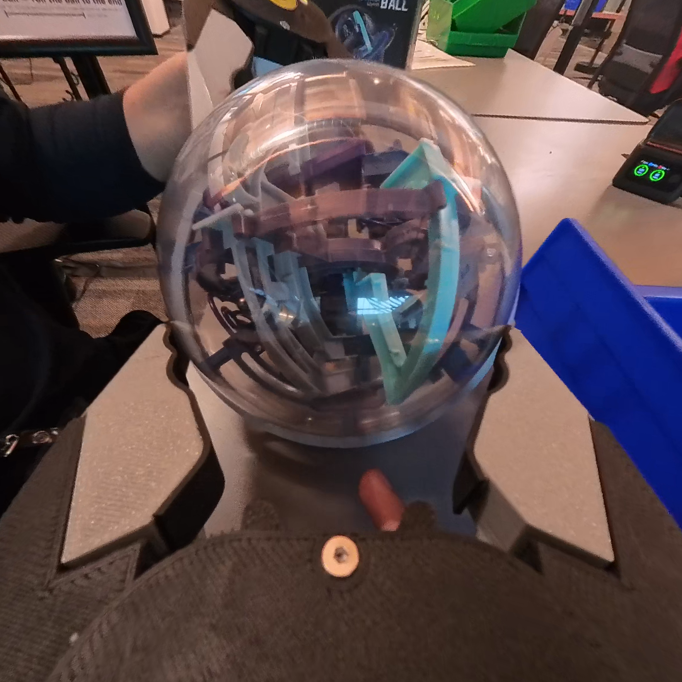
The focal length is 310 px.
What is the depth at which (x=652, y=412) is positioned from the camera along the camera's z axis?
119 millimetres

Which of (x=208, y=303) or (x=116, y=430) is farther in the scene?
(x=208, y=303)

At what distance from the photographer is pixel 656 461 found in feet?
0.388

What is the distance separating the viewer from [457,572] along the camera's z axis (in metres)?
0.048

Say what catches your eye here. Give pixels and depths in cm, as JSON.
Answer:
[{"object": "grey table", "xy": [550, 140], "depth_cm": 53.0}, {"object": "dark box", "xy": [369, 19], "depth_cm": 44.0}, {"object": "maze ball", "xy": [337, 260], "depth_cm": 9.6}]

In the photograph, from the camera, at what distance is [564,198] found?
15.71 inches

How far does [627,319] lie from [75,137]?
1.372 ft

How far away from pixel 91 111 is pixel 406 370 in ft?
1.178

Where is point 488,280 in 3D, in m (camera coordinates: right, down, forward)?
(0.049, -0.020, 0.105)

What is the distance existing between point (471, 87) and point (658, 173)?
1.641ft

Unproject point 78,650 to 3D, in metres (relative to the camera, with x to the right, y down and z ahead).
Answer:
(-0.034, 0.041, 0.040)

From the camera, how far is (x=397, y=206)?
9.6 cm

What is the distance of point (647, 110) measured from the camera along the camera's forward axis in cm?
202.7

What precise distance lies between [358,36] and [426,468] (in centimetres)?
58.6

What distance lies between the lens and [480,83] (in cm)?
74.3

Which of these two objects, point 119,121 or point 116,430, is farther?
point 119,121

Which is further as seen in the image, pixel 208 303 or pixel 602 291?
pixel 602 291

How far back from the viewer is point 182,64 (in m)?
0.239
